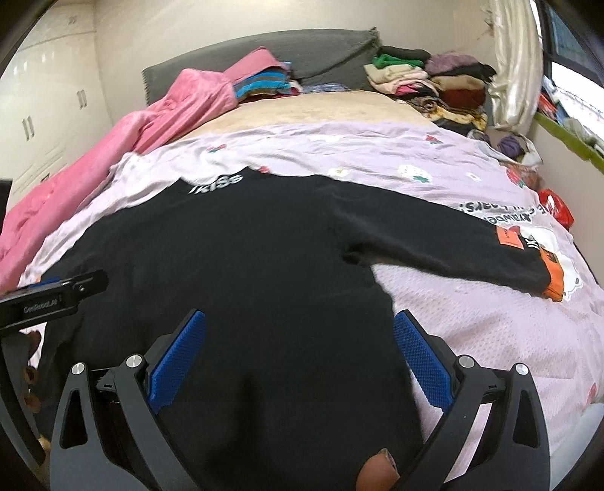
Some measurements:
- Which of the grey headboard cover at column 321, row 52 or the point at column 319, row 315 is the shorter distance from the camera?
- The point at column 319, row 315.
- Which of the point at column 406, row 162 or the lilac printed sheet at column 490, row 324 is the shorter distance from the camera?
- The lilac printed sheet at column 490, row 324.
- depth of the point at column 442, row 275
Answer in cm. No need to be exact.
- ~20 cm.
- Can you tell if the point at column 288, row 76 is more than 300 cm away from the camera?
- No.
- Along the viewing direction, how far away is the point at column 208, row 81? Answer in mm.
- ~1110 mm.
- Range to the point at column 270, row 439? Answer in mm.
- ~114 mm.
